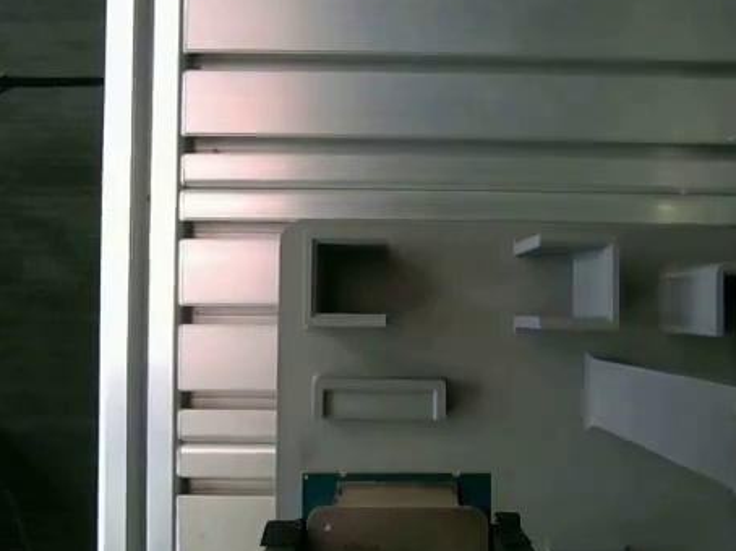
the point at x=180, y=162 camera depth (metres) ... 0.304
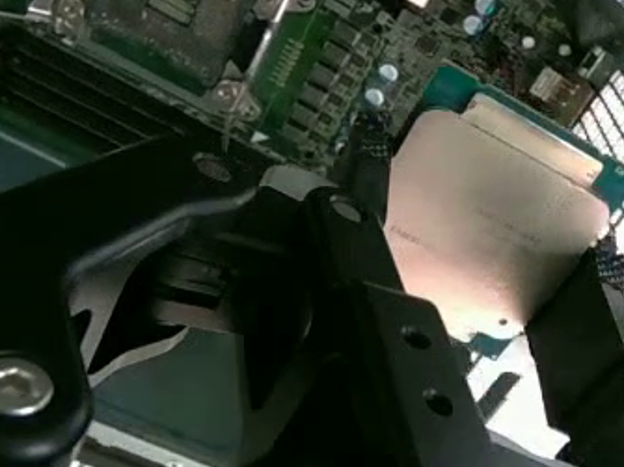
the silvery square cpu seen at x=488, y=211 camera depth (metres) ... 0.143
